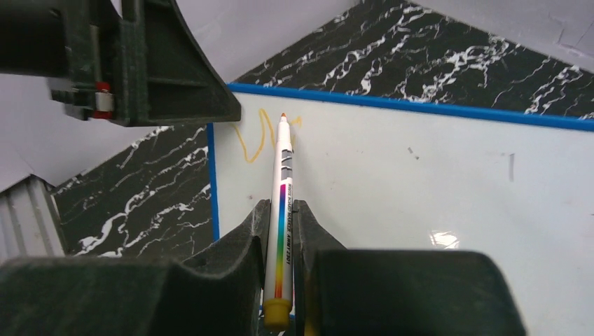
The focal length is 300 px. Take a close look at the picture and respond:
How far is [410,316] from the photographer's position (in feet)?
0.101

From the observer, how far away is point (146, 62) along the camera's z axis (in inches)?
6.33

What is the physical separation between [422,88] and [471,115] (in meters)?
0.297

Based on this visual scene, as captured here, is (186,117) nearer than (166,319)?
No

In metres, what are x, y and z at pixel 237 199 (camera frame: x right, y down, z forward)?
(-0.049, 0.023, 0.248)

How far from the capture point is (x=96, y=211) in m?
0.413

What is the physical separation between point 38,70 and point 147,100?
2.13 inches

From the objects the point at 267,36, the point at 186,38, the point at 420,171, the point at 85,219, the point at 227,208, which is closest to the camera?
the point at 186,38

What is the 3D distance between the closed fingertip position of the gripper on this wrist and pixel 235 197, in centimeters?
10.8

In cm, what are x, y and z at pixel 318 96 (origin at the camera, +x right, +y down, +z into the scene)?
(1.4, -4.9, 20.1)

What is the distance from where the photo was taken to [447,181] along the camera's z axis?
195 mm

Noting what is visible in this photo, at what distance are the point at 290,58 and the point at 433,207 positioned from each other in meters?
0.420

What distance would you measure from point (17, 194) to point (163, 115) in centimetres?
44.7

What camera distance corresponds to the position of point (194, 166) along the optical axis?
433mm

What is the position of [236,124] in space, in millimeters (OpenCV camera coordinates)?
(-46, -35, 227)

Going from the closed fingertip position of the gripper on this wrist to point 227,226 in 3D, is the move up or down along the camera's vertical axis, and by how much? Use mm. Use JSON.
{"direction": "down", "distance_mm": 30}

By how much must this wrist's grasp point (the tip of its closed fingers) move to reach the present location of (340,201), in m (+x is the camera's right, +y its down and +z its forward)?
(0.038, 0.004, 0.065)

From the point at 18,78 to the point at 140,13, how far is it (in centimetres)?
36.4

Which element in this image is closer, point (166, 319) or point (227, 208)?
point (166, 319)

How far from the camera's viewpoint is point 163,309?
3.0cm

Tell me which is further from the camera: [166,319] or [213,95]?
[213,95]

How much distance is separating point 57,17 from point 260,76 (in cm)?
39.4

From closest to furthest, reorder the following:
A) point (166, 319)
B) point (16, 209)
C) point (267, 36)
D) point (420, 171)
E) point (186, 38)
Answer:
point (166, 319) → point (186, 38) → point (420, 171) → point (16, 209) → point (267, 36)

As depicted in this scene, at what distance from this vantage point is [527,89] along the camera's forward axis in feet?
1.408

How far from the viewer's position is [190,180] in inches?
16.54

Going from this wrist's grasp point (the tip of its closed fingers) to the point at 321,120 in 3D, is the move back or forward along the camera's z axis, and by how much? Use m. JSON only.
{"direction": "forward", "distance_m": 0.055}

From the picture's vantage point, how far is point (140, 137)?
19.19 inches
